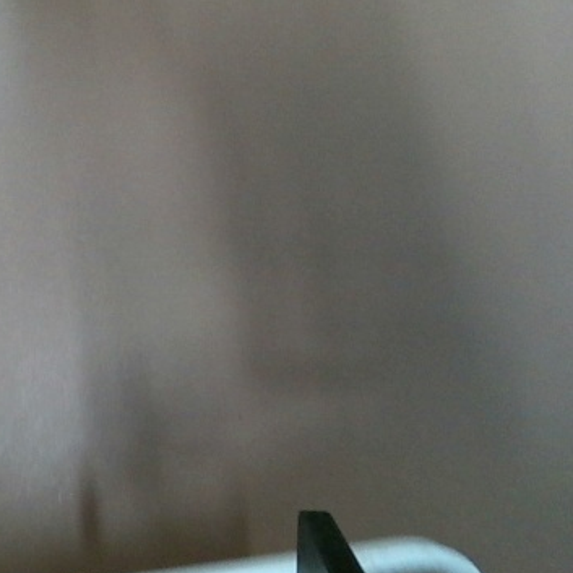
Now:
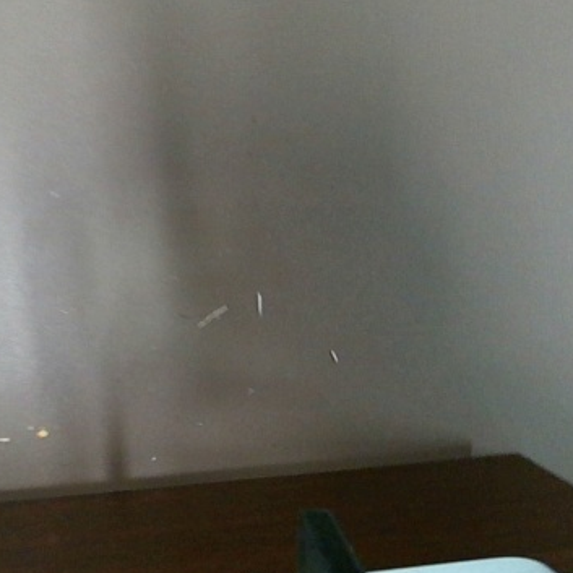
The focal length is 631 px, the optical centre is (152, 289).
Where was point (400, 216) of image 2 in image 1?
[395, 497]
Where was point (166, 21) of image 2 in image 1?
[157, 335]
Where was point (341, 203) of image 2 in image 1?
[335, 488]
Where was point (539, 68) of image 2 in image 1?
[512, 347]
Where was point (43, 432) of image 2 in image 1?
out of view
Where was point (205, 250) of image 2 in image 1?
[206, 542]
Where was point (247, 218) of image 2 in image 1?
[245, 508]
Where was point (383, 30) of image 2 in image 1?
[357, 324]
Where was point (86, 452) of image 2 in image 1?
out of view
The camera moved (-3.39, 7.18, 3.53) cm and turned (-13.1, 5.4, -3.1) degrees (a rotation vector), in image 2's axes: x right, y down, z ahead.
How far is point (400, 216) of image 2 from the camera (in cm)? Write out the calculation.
Same point in image 1: (395, 497)
Lens distortion: small
Corrected for the turn = (395, 497) rotated by (13.1, -5.4, 3.1) degrees = (312, 352)
Parallax in y = 352 - 216 = 136 px
Pixels from centre = 352 - 289 = 63 px
Depth = (focal length * move down - pixels from centre * move ahead) / parallax = (631 * 7.18 - 63 * 3.53) / 136 = (4530.58 - 222.39) / 136 = 4308.19 / 136 = 31.7 cm
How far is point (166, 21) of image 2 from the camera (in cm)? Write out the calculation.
Same point in image 1: (157, 335)
Lens distortion: small
Corrected for the turn = (157, 335) rotated by (13.1, -5.4, 3.1) degrees = (98, 188)
Parallax in y = 188 - 21 = 167 px
Pixels from centre = 188 - 289 = -101 px
Depth = (focal length * move down - pixels from centre * move ahead) / parallax = (631 * 7.18 - (-101) * 3.53) / 167 = (4530.58 - (-356.53)) / 167 = 4887.11 / 167 = 29.3 cm
